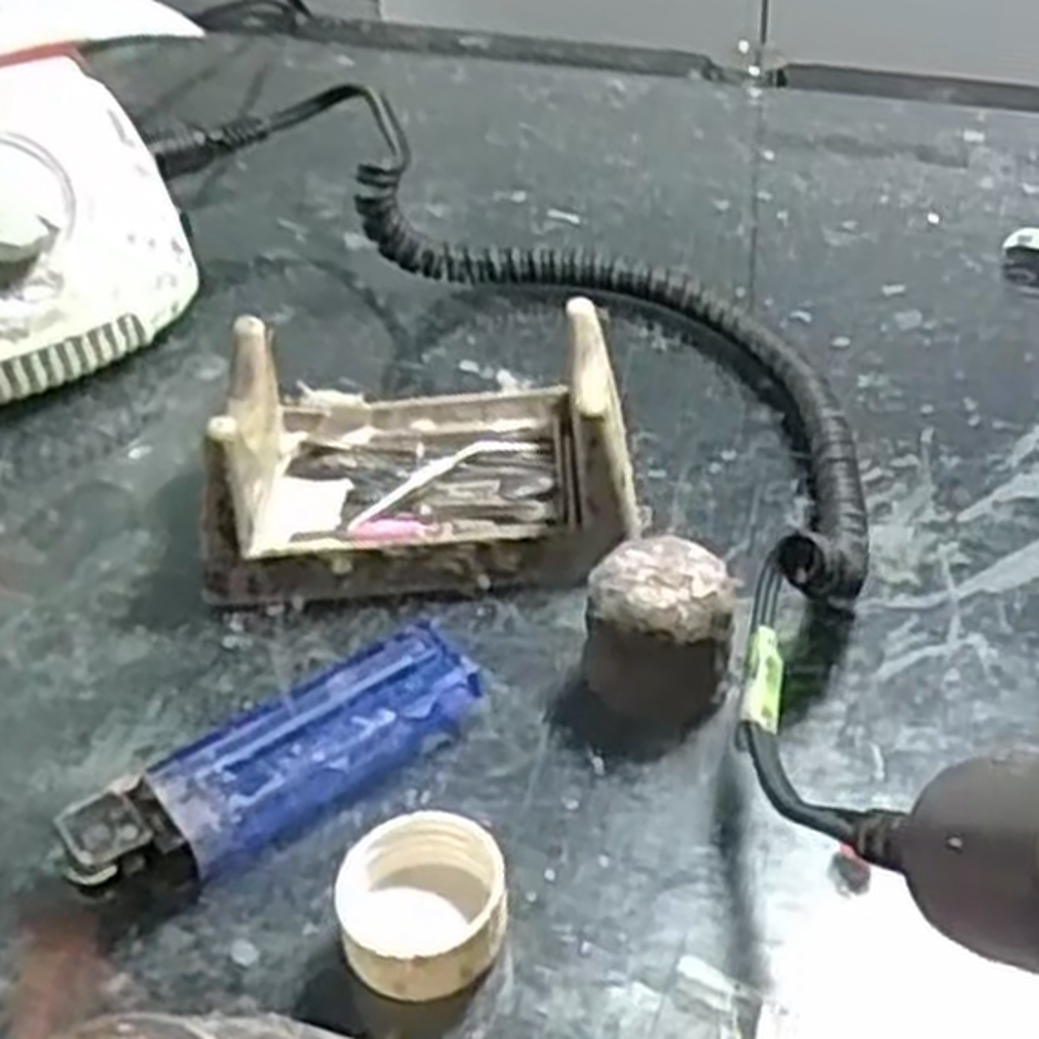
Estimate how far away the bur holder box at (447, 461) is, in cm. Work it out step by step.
Opposite edges: (205, 471), (631, 447)
Real size: about 10.3 cm
Size in the image = sqrt((631 - 205)^2 + (471 - 447)^2) = 427 px
Focal length: about 1430 px
Distance from the camera = focal length * real size / size in the image = 1430 * 10.3 / 427 = 34.5 cm
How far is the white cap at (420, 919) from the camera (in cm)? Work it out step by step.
Opposite edges: (420, 811), (420, 1004)
Real size: about 3.4 cm
Size in the image = 1004 - 811 = 193 px
Distance from the camera = focal length * real size / size in the image = 1430 * 3.4 / 193 = 25.2 cm
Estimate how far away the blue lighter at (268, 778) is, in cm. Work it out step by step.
Opposite edges: (67, 881), (476, 667)
Real size: about 9.1 cm
Size in the image = sqrt((476 - 67)^2 + (881 - 667)^2) = 462 px
Distance from the camera = focal length * real size / size in the image = 1430 * 9.1 / 462 = 28.2 cm
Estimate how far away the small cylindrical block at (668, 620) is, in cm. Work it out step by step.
Opposite edges: (661, 535), (661, 728)
Real size: about 4.1 cm
Size in the image = 728 - 535 = 193 px
Distance from the camera = focal length * real size / size in the image = 1430 * 4.1 / 193 = 30.4 cm
